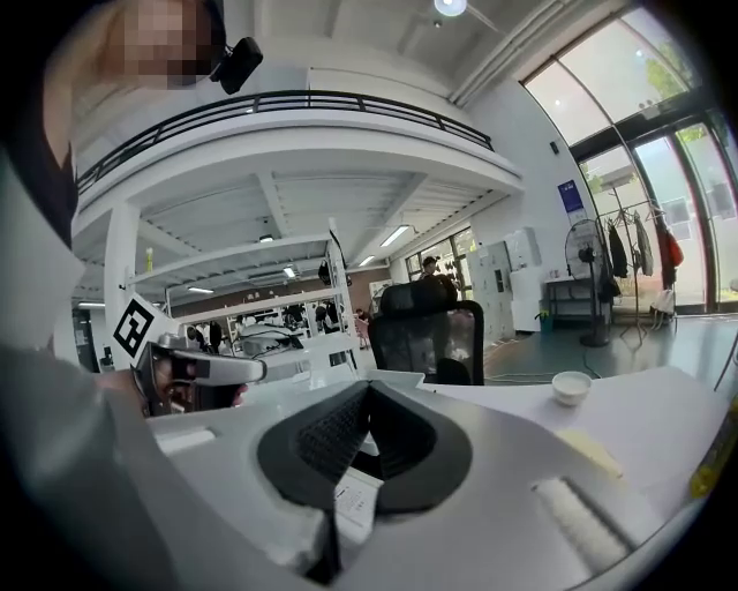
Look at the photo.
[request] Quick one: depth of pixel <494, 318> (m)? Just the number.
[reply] 2.854
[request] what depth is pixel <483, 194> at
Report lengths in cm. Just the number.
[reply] 281.1
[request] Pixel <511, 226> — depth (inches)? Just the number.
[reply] 99.7
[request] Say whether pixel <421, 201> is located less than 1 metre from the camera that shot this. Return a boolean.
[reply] false
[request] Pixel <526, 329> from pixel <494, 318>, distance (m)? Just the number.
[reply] 0.648
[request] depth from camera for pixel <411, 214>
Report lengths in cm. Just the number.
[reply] 339.0
